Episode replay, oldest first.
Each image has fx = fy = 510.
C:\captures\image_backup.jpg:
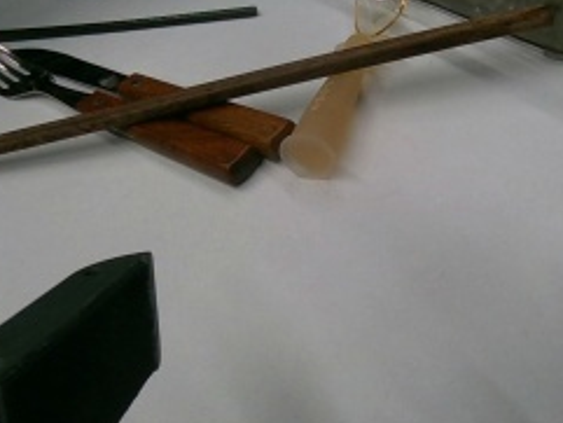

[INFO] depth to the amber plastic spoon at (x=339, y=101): 191 mm
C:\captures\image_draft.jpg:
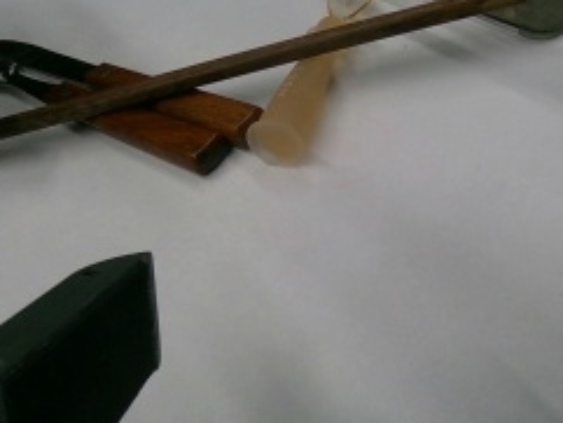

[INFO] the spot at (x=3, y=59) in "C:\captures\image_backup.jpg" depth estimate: 290 mm
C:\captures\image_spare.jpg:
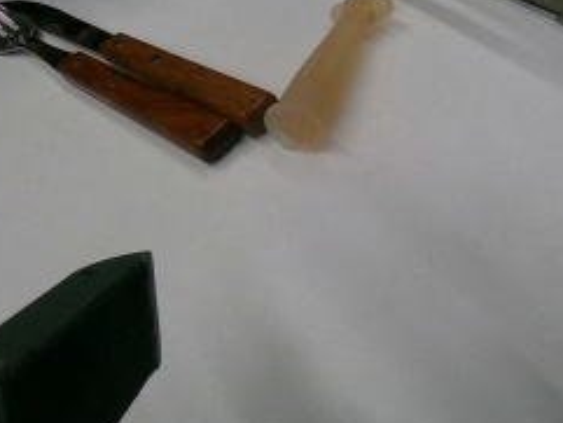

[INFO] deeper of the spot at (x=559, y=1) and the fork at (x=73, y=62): The fork at (x=73, y=62)
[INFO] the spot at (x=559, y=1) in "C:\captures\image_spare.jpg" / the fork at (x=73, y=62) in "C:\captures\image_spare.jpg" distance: 196 mm
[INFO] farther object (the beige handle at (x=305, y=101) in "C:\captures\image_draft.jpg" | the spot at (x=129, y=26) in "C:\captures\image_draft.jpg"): The spot at (x=129, y=26) in "C:\captures\image_draft.jpg"
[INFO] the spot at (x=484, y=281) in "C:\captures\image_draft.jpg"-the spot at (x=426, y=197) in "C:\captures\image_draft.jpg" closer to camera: The spot at (x=484, y=281) in "C:\captures\image_draft.jpg"
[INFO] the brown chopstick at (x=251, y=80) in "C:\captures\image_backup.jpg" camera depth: 203 mm
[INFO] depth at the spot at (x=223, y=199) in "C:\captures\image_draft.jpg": 179 mm
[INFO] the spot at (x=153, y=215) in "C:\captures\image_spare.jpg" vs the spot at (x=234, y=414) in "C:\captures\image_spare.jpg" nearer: The spot at (x=234, y=414) in "C:\captures\image_spare.jpg"
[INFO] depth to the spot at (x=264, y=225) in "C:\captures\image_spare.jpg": 158 mm
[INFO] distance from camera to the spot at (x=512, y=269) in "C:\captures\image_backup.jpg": 140 mm
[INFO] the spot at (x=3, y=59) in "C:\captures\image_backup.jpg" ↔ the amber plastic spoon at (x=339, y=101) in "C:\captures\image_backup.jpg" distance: 198 mm
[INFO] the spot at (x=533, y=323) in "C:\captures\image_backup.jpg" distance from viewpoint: 127 mm
